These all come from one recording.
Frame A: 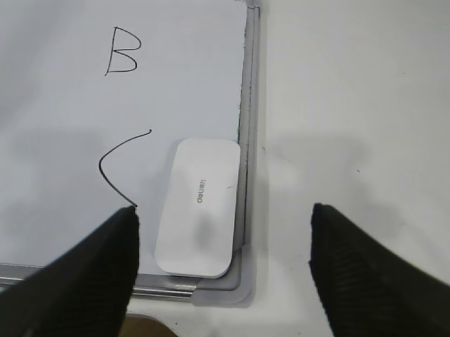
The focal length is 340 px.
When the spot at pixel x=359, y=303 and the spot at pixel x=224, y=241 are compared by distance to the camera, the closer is the spot at pixel x=359, y=303.
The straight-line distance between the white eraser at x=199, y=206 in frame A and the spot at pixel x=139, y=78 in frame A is 21.2 cm.
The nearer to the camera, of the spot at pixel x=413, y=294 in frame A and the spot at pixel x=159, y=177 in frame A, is the spot at pixel x=413, y=294 in frame A.
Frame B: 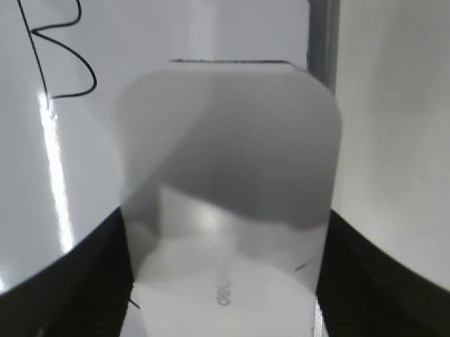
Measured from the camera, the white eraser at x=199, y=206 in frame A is 28.4 cm away.
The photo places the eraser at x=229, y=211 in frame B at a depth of 10.0 cm.
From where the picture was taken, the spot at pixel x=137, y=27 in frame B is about 21.2 cm away.
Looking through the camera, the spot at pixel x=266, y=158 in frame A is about 35.8 cm away.
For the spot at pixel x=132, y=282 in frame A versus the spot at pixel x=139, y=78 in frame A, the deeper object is the spot at pixel x=139, y=78 in frame A.
